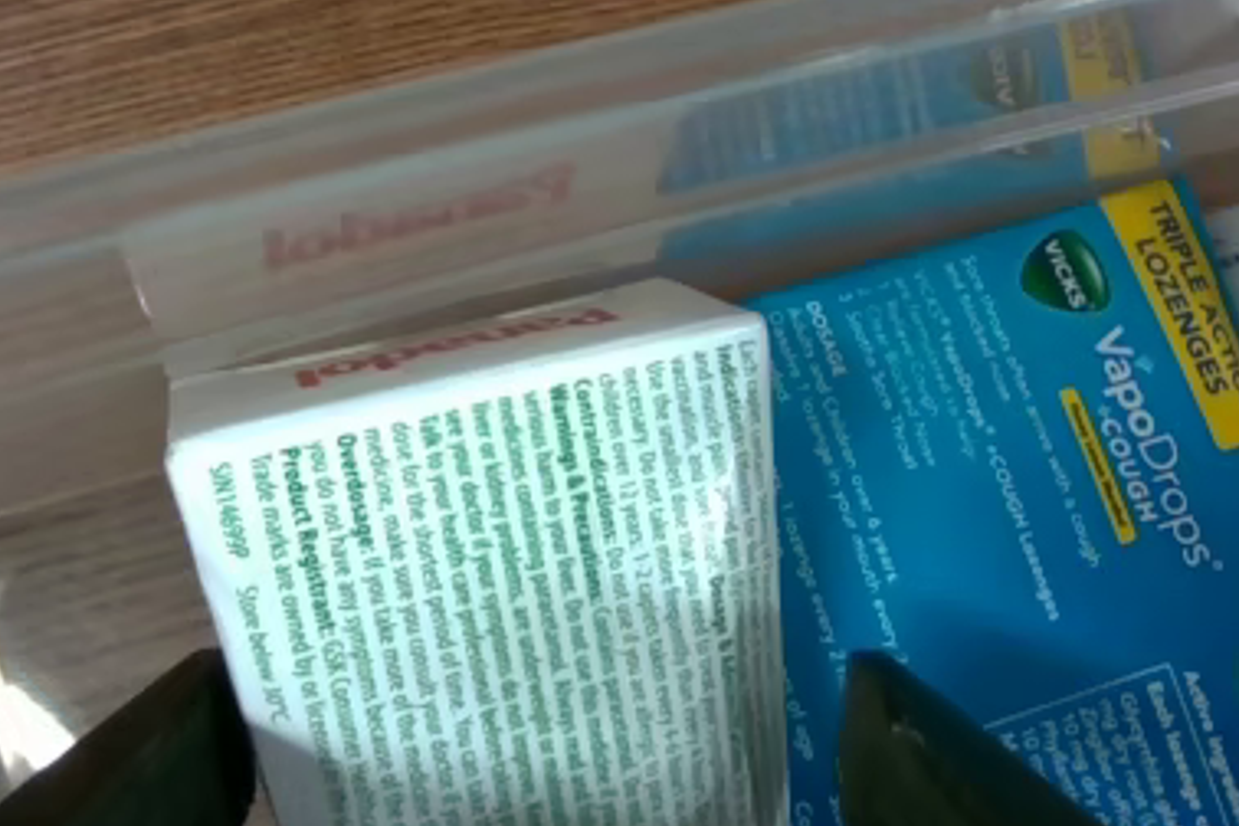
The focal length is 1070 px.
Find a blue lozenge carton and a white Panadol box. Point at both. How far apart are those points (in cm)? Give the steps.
Blue lozenge carton: pixel (1043, 516), depth ≈ 12.4 cm
White Panadol box: pixel (480, 506), depth ≈ 9.1 cm
Offset across the image ≈ 6.4 cm
Depth offset = 12.4 - 9.1 = 3.3 cm
Distance = √(offset across the image² + depth offset²) = √(6.4² + 3.3²) = 7.2 cm
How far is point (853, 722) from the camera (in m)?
0.09
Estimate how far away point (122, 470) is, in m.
0.15
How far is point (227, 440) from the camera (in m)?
0.09
